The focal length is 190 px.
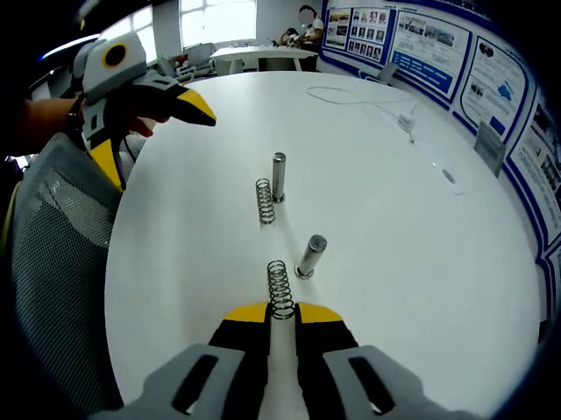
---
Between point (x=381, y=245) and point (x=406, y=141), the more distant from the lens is point (x=406, y=141).
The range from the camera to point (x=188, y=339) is five inches.
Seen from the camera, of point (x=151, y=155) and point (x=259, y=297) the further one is point (x=151, y=155).
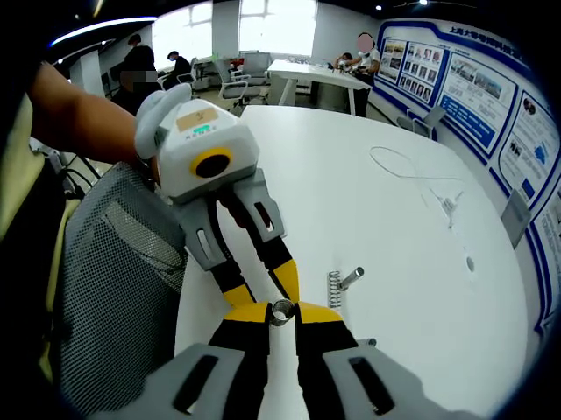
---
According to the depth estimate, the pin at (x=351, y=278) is eight inches from the camera.
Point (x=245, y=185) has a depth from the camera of six inches.
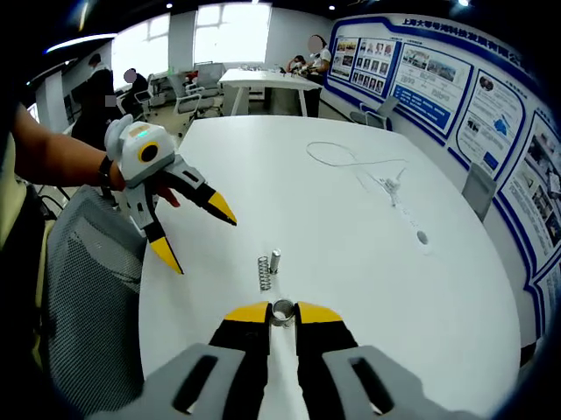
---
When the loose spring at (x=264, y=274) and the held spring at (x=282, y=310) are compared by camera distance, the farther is the loose spring.
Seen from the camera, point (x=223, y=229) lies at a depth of twelve inches.
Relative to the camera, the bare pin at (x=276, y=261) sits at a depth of ten inches.
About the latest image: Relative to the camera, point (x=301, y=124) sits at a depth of twenty-seven inches.
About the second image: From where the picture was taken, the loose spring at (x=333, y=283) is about nine inches away.
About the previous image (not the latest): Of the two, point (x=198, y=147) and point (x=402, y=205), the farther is point (x=402, y=205).
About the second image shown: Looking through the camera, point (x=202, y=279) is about nine inches away.
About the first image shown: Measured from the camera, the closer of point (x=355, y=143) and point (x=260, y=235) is point (x=260, y=235).
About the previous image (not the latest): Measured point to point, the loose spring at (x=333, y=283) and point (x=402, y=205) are ten inches apart.
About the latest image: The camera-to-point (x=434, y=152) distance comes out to sixty-one inches.
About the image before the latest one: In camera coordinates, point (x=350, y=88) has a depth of sixty-three inches.
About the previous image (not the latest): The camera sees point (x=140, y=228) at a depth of eight inches.
